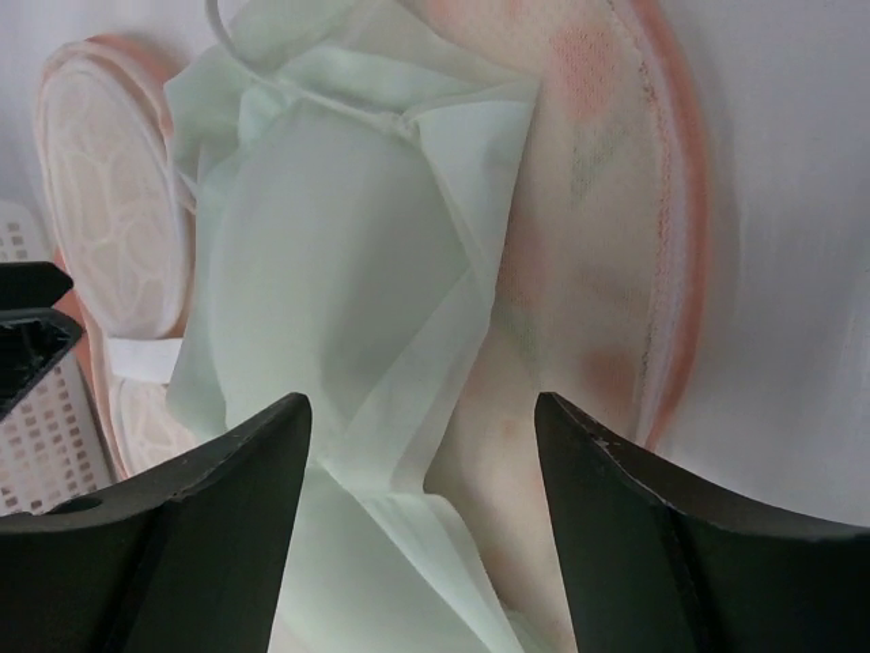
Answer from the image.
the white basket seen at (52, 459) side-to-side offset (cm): 29.9 to the left
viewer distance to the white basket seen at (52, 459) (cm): 41.7
